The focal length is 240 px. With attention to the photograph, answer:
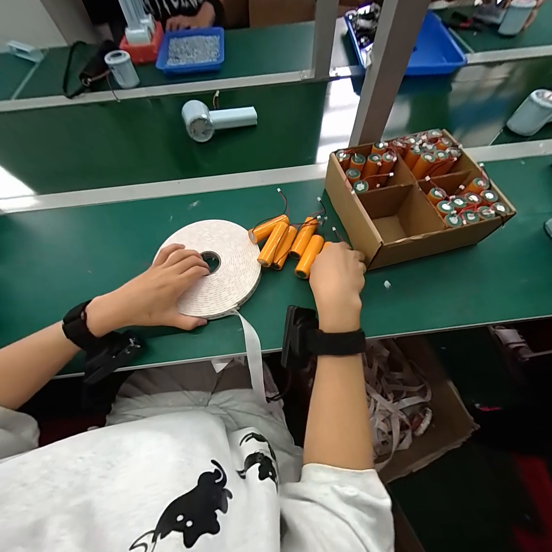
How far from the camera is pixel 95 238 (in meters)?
0.480

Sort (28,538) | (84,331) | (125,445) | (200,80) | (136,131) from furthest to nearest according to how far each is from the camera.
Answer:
(136,131), (200,80), (84,331), (125,445), (28,538)

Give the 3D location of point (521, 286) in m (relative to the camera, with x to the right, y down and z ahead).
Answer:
(0.360, 0.016, 0.356)

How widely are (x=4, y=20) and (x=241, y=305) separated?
4.135 feet

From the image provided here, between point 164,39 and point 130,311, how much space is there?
0.825 metres

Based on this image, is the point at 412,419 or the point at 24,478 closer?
the point at 24,478

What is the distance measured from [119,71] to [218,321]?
2.260 ft

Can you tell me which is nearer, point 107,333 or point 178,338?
point 107,333

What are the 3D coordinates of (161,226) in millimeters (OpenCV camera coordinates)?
(-227, -98, 481)

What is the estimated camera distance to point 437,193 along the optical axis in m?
0.342

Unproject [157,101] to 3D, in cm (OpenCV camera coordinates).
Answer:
(-31.1, -45.6, 63.7)

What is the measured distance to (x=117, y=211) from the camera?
46.4cm

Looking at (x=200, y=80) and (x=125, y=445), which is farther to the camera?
(x=200, y=80)

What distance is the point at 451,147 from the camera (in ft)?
1.223

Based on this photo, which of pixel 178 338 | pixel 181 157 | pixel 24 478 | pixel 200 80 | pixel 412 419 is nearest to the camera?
pixel 24 478

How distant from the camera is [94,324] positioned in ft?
0.933

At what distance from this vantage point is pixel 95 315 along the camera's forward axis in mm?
290

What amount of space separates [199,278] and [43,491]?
23.3 cm

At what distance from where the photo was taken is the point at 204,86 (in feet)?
2.052

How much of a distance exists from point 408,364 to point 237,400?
58.4cm

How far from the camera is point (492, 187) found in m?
0.341

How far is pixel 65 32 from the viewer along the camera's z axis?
0.746m

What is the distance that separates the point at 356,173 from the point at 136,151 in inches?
37.17
